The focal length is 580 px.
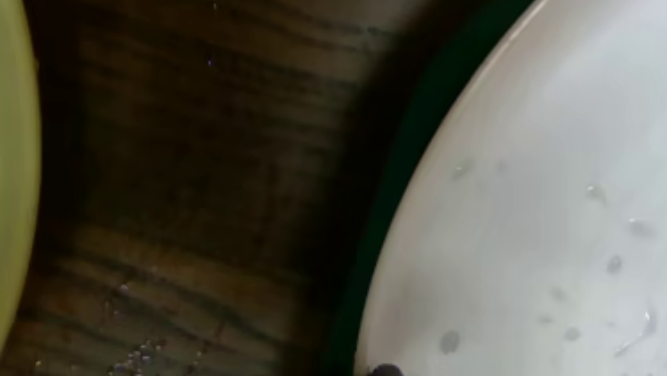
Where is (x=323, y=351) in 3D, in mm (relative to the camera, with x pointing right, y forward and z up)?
(-2, 122, -35)

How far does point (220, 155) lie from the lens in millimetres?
114

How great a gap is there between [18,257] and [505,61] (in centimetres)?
9.5

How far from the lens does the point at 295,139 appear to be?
0.114 m

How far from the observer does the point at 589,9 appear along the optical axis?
96 millimetres

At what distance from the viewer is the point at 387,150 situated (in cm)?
11.5

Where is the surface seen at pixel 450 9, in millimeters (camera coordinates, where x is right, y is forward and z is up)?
(23, 111, 35)

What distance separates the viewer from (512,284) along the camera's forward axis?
10.6 centimetres

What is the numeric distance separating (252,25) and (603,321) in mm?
88

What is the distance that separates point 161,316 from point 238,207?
0.028 m

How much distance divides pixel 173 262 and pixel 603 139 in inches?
3.37

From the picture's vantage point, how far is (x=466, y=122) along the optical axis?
9.9 cm

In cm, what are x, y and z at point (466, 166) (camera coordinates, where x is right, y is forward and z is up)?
(2.3, 10.1, 0.4)

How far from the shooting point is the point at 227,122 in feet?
0.371

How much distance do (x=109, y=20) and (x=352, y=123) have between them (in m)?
0.049

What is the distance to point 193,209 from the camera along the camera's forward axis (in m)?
0.116

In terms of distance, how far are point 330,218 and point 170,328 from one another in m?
0.040

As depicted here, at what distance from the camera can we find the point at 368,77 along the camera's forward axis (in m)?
0.113
